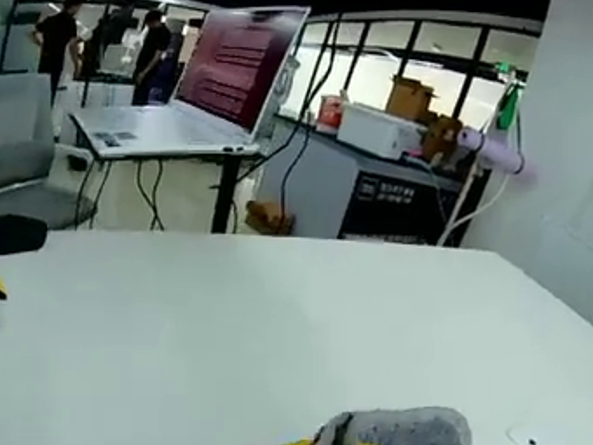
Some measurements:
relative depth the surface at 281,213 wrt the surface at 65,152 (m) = 1.1
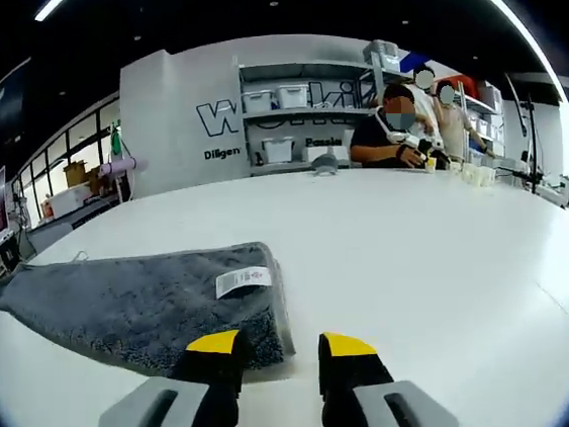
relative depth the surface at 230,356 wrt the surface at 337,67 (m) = -1.8
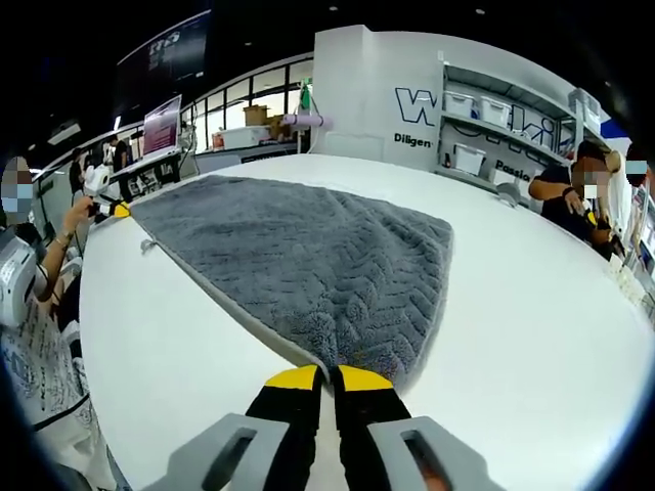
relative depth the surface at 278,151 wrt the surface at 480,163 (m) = 0.9
